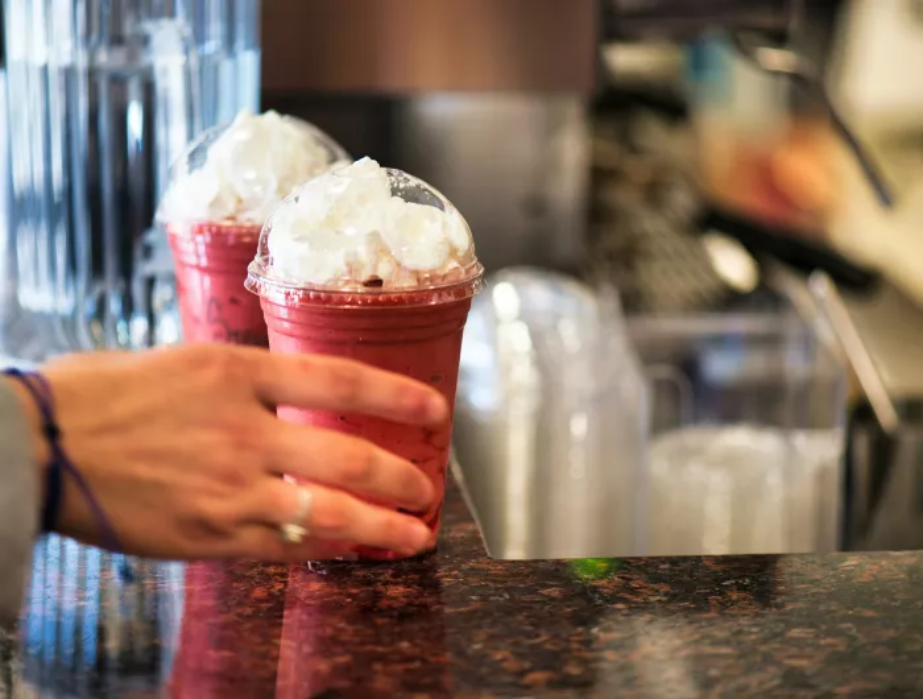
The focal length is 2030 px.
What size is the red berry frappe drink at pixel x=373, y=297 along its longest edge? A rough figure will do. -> 16 centimetres
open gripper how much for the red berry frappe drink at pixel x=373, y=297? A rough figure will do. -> 9 centimetres
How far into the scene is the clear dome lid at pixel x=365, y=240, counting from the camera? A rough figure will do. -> 85 centimetres
